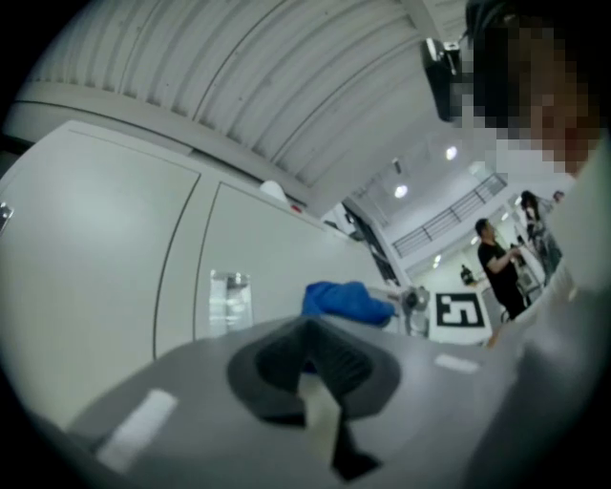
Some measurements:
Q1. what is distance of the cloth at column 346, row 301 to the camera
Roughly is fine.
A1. 156 mm

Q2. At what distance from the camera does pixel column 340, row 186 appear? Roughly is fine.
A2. 1299 mm

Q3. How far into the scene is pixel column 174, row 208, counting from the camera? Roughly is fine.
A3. 127 mm

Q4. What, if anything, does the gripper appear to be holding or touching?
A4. A pale, strip-like object

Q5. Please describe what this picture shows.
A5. The picture is a fisheye view past a dark gripper in a bright indoor space, with pale cabinet-like panels on the left, a crumpled blue item near the center, and people on the right beneath a ribbed white ceiling.

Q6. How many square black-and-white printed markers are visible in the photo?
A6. There is one square black-and-white printed marker.

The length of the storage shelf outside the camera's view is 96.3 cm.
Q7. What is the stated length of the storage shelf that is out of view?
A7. 96.3 cm

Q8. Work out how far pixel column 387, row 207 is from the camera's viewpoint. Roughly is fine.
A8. 4628 mm

